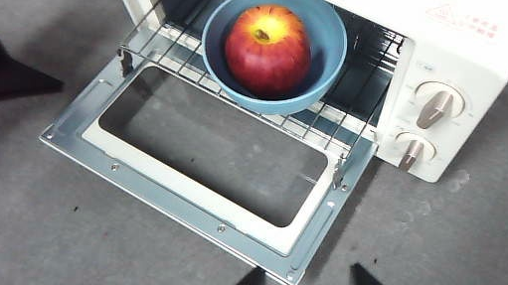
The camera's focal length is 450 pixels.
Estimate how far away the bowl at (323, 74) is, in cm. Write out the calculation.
Physical span ≈ 11.5 cm
Edges: (208, 19), (336, 78)
Span in the image = √((336 - 208)² + (78 - 19)²) = 141 px
Depth = focal length · physical span / span in the image = 450 · 11.5 / 141 = 36.7 cm
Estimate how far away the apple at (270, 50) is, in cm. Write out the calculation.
Physical span ≈ 7.1 cm
Edges: (225, 60), (308, 43)
Span in the image = √((308 - 225)² + (60 - 43)²) = 85 px
Depth = focal length · physical span / span in the image = 450 · 7.1 / 85 = 37.6 cm
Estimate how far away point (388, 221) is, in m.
0.452
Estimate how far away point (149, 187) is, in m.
0.424
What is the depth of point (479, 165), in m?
0.478
